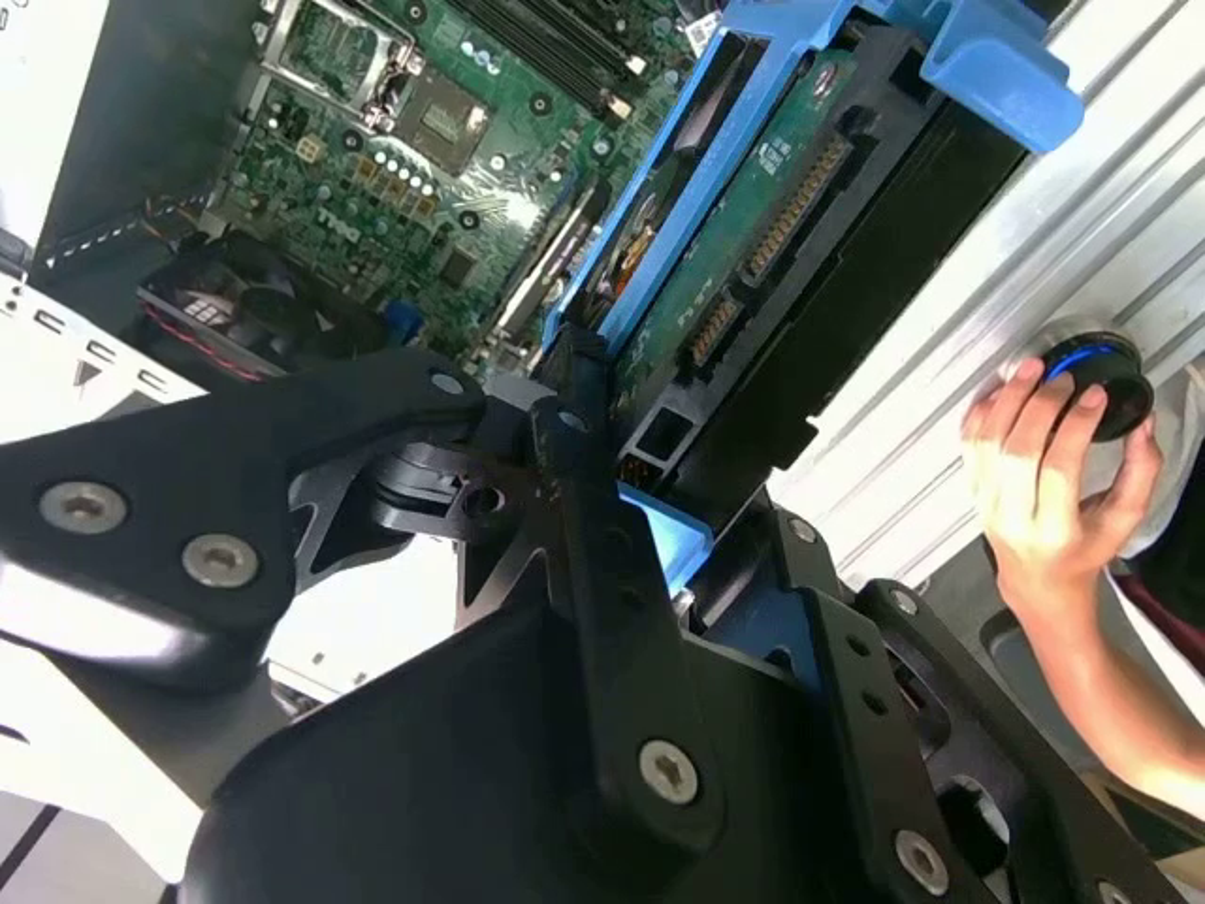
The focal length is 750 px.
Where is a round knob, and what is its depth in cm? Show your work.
Location: (1102, 377)
Edges: (1073, 335), (1127, 434)
Size in pixels = √((1127 - 1073)² + (434 - 335)²) = 113 px
Physical size ≈ 6.5 cm
Distance = focal length × physical size / size in pixels = 750 × 6.5 / 113 = 43.1 cm
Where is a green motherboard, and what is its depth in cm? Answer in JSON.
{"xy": [405, 142], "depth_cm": 40.2}
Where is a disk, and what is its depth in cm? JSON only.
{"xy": [755, 225], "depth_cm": 11.0}
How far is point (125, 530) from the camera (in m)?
0.07
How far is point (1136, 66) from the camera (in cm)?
38.4
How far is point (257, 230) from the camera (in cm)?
43.2
